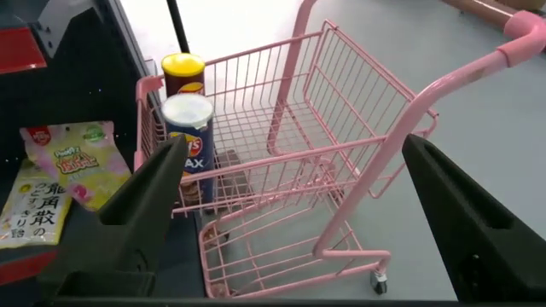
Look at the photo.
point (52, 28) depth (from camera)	32.8 centimetres
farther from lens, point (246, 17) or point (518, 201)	point (246, 17)
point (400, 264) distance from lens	110.0 centimetres
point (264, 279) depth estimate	101.5 centimetres
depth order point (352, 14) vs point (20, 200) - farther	point (352, 14)
